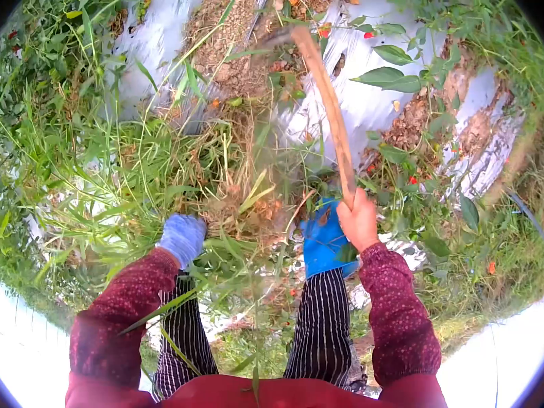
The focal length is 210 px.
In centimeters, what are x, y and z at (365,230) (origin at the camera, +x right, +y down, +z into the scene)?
(16.9, 4.8, 34.8)

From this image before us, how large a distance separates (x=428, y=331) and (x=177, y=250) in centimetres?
44.8

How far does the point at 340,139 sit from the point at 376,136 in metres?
0.165

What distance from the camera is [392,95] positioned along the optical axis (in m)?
0.379

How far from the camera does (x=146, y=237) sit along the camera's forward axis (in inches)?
14.81

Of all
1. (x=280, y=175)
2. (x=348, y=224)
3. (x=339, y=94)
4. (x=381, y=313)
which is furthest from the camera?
(x=280, y=175)

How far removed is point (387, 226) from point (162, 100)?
589 mm

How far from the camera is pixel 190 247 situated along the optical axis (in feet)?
1.231

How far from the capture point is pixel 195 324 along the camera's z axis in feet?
1.340

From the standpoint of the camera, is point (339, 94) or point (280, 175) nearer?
point (339, 94)

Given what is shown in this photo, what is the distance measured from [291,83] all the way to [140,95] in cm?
37.2

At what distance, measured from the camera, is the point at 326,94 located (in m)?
0.311

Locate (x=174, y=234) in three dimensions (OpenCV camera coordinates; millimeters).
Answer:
(-187, 59, 369)

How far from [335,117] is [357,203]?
16.0 centimetres

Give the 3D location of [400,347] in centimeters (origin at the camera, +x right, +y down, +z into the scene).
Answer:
(18.9, 20.9, 20.7)

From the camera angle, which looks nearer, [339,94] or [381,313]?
[381,313]

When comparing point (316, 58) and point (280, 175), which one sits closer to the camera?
point (316, 58)

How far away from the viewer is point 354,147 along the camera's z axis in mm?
485

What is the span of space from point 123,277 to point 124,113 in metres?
0.392

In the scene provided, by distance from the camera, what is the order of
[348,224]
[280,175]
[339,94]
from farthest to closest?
1. [280,175]
2. [339,94]
3. [348,224]

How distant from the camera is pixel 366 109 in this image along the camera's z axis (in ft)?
1.314

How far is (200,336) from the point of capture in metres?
0.398

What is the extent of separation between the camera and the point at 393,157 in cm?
27.5
